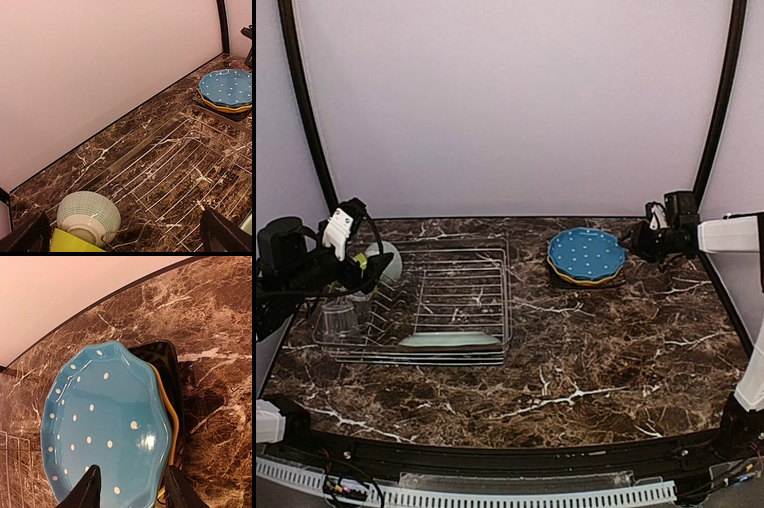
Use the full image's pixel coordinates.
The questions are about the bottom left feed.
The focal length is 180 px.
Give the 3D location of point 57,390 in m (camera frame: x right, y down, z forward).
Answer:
(-0.092, 0.011, 0.231)

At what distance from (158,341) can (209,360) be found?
2.20 inches

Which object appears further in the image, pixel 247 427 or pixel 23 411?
pixel 23 411

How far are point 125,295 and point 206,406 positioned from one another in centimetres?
21.5

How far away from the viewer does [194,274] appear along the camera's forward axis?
0.199 m

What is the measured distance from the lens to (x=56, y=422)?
9.04 inches

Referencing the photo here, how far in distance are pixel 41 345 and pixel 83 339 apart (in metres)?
0.193

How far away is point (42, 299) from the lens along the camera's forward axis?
0.332 meters

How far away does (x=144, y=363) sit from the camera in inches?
5.55

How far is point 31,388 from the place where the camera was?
0.420 metres

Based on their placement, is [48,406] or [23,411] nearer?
[48,406]

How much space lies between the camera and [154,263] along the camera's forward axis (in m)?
0.244

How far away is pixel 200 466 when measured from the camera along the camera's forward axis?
0.149m

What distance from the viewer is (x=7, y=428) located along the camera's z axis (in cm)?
51.5

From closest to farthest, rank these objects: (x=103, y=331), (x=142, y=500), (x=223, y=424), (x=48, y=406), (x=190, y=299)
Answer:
(x=142, y=500) < (x=223, y=424) < (x=190, y=299) < (x=48, y=406) < (x=103, y=331)

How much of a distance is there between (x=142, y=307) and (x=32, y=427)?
0.351m

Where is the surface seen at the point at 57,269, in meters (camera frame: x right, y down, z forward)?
(-0.122, -0.196, 0.256)

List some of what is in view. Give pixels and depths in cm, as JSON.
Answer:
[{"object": "black square plate", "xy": [171, 360], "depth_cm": 16.8}, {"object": "blue dotted plate", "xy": [105, 424], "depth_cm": 17.0}, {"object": "yellow plate", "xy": [172, 413], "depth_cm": 13.0}]
